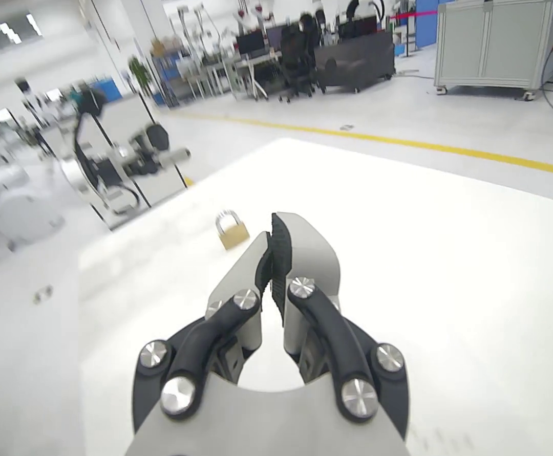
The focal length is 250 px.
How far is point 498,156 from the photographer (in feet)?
5.21

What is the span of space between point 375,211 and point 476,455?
0.28 m

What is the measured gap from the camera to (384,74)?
11.975ft

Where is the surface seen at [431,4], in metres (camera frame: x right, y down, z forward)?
(3.020, -4.312, 4.533)

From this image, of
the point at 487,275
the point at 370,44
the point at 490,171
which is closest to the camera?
the point at 487,275

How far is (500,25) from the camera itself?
1947 mm

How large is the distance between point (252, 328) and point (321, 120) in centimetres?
327.1

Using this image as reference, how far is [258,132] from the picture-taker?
3245 millimetres

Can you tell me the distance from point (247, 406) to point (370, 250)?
28.3 cm

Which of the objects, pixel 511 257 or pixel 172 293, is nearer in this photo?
pixel 511 257

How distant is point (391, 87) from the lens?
10.998 feet

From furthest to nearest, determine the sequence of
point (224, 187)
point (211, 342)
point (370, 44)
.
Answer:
point (370, 44), point (224, 187), point (211, 342)

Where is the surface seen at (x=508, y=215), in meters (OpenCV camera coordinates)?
(0.277, -0.015, 0.293)

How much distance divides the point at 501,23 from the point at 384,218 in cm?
290.9

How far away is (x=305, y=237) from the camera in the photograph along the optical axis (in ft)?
0.36

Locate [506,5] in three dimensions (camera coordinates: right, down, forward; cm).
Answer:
(188.3, -181.2, 182.8)

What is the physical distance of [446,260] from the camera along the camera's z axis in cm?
26.8

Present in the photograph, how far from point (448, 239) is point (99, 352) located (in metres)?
0.45

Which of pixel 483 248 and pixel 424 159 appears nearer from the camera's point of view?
pixel 483 248

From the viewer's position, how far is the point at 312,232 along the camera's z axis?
112 millimetres

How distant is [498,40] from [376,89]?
61.39 inches

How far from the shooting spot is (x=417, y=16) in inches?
180.84

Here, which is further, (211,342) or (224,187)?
(224,187)
